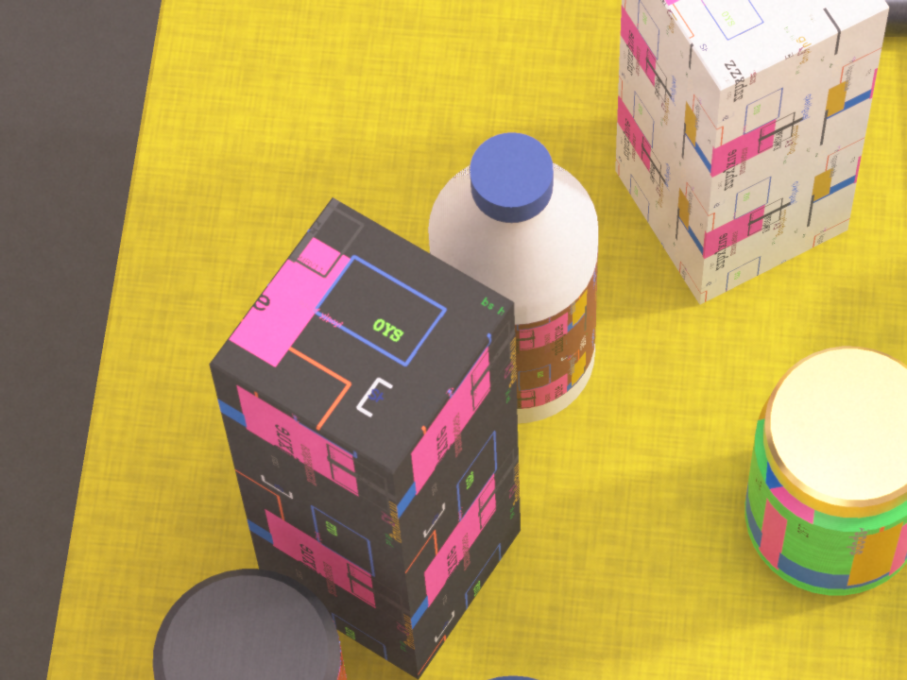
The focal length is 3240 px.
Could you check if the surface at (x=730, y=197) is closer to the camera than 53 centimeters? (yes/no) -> No.
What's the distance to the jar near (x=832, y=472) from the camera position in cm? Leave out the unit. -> 117.9
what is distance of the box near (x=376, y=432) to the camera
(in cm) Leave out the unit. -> 106.1
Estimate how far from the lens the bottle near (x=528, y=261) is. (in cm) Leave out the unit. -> 118.1
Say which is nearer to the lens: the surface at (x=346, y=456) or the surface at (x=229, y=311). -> surface at (x=346, y=456)
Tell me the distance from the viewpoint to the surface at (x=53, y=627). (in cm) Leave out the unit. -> 202.7
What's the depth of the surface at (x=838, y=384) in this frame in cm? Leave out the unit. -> 119.4
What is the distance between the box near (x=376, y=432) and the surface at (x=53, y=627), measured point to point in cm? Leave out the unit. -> 100.4
